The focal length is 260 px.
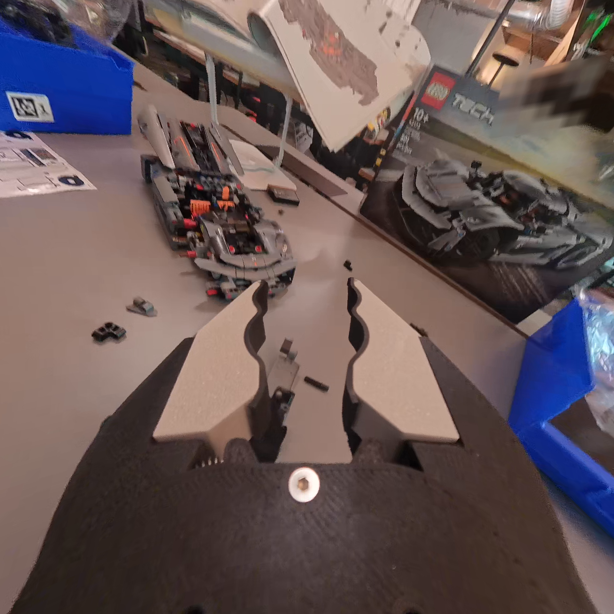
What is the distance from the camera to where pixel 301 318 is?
0.294 m

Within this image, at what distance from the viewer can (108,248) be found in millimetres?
265

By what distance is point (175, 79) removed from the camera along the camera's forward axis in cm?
271.0

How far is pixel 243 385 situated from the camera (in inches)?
2.91

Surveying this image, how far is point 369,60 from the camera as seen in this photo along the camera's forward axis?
0.421 metres

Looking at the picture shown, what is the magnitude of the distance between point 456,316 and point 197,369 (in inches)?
17.26

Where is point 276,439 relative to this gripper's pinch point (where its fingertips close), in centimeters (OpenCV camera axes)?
(-2.2, 10.9, 3.0)

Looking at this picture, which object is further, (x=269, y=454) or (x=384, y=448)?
(x=269, y=454)

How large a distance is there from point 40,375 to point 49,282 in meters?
0.091

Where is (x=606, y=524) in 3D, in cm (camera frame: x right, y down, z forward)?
(26.3, 19.0, 22.6)

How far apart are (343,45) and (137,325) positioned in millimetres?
509

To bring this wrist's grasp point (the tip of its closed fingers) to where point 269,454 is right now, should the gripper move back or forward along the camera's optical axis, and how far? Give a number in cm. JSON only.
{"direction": "forward", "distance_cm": 2.7}

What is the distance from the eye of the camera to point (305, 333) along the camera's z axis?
0.920 ft

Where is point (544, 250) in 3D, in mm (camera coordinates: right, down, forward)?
(375, -89, 408)

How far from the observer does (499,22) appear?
206.9 cm

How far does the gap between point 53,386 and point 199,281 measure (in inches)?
5.68

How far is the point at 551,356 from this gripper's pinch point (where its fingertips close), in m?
0.350

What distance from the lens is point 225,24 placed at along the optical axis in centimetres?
38.6

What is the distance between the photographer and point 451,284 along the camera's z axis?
49.5cm

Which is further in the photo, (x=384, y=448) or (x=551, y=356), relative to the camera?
(x=551, y=356)

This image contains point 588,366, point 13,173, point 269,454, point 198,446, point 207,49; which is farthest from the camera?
point 207,49

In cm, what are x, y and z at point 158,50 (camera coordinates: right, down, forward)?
(-179.4, -310.2, 311.8)

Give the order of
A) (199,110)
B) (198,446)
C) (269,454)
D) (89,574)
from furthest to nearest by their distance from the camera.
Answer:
(199,110)
(269,454)
(198,446)
(89,574)

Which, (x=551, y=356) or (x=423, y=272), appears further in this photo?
(x=423, y=272)

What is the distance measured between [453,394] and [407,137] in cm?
54.0

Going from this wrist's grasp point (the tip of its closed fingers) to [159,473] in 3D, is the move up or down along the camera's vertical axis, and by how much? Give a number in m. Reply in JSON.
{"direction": "down", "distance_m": 0.050}

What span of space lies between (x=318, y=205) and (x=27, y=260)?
1.449 ft
